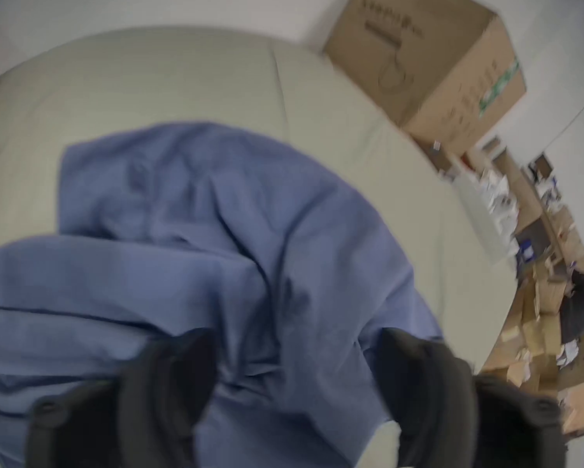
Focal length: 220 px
How far is point [375, 80] from me, looking through this camera (cm)?
Answer:
about 58.8 centimetres
Estimate the camera's range to point [288, 88]. Answer in cm.
Answer:
about 40.8 centimetres
What's the range from the camera to point [439, 197] (cm)?
Answer:
about 45.4 centimetres
Please report the distance between the lens and point [218, 219]. Answer in cm.
Answer:
about 21.2 centimetres
Can you tell if point [457, 327] is closer to the camera than point [135, 322]?
Answer:
no
Tell me the distance from the camera to point [467, 350]. Answer in cm.
Answer:
about 26.4 centimetres
